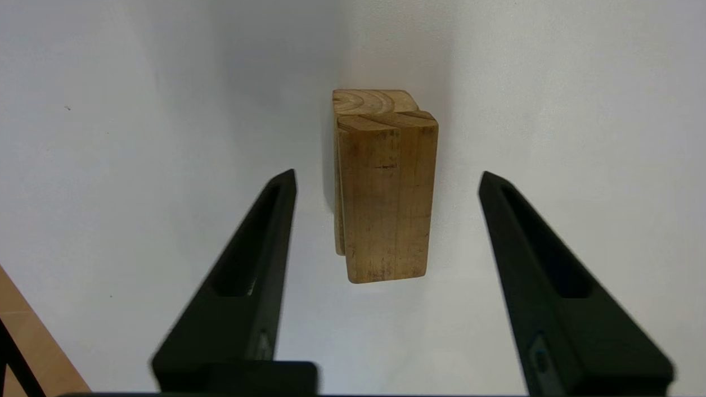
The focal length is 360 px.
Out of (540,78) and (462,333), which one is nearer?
(540,78)

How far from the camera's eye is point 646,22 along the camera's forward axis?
0.443 ft

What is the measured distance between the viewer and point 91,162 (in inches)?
5.78

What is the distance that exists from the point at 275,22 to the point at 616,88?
0.137m

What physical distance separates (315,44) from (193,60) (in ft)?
0.146

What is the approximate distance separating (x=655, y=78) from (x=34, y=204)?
26.3cm

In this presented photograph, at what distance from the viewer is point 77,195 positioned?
0.153 metres

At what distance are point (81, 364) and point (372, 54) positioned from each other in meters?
0.230

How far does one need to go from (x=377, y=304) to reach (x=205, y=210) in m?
0.103

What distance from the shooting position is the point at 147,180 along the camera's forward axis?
0.502 ft

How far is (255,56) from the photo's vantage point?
0.132 meters

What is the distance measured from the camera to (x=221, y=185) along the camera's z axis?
0.515 feet

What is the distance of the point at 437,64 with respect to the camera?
13.7 centimetres

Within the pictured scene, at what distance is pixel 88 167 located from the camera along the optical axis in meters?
0.148

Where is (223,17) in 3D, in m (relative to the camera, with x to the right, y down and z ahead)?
(-0.045, -0.062, 0.125)

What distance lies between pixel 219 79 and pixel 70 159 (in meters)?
0.072

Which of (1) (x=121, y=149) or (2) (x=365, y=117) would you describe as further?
(1) (x=121, y=149)

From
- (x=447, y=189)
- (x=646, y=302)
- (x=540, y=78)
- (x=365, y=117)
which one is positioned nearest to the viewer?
(x=365, y=117)

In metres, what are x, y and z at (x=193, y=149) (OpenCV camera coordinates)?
(-0.065, -0.020, 0.148)

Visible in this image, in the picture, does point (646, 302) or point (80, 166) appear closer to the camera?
point (80, 166)

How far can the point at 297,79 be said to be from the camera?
137 mm

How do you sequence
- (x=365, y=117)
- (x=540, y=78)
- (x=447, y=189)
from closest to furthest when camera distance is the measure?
(x=365, y=117), (x=540, y=78), (x=447, y=189)

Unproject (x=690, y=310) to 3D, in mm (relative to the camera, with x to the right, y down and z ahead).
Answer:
(213, 70, 228)
